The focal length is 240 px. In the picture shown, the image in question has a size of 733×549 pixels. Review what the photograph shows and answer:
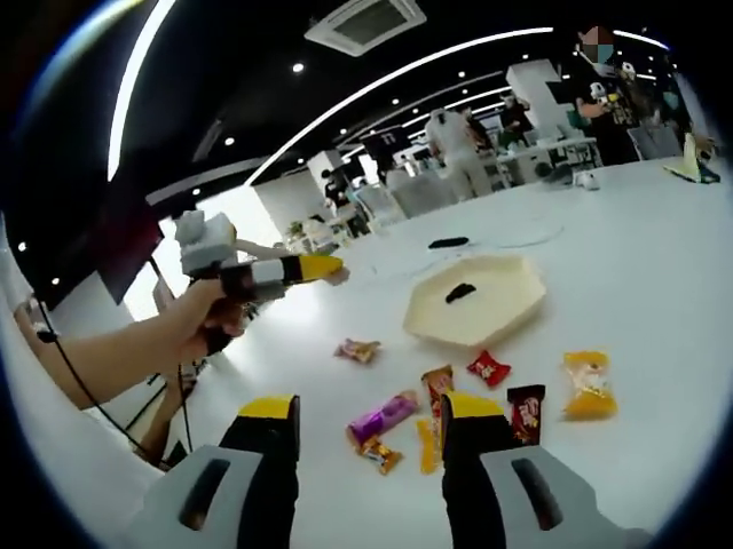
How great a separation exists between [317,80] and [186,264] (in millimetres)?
3855

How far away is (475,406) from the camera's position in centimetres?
8.4

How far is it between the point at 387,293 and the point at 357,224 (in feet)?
12.759

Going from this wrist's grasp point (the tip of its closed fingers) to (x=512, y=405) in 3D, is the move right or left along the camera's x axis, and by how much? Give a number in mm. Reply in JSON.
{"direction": "right", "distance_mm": 112}

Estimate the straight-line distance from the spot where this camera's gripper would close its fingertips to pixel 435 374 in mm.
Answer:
141

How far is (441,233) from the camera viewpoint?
27.91 inches

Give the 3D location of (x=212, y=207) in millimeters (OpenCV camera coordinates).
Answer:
(-3337, -1607, 4144)

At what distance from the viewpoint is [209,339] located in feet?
0.720

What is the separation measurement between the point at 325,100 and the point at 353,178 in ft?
5.222

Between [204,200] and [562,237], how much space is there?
5596mm

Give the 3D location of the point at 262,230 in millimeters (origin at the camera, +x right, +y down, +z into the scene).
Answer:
(-2398, -1184, 4929)

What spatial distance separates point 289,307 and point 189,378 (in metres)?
0.402

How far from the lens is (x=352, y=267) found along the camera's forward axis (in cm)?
83.7

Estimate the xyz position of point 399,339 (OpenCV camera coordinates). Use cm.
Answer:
(4.2, 8.3, 35.3)

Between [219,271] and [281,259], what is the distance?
0.221 feet

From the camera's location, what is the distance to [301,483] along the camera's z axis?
0.184 m

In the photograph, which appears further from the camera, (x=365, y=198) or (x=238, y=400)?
(x=365, y=198)

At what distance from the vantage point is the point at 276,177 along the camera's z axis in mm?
5201

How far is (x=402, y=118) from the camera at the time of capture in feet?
16.427

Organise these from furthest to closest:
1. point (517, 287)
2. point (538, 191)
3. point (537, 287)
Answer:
point (538, 191) → point (517, 287) → point (537, 287)

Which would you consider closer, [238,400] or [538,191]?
[238,400]

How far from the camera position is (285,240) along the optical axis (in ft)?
14.395

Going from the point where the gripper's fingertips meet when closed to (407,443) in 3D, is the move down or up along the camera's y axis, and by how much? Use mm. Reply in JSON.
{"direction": "down", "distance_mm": 96}

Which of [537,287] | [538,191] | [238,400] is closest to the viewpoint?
[537,287]

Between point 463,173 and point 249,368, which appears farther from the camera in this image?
point 463,173

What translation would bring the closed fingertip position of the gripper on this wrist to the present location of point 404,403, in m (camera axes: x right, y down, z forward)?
(0.024, 0.067, 0.099)

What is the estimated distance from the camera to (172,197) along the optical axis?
325.5 centimetres
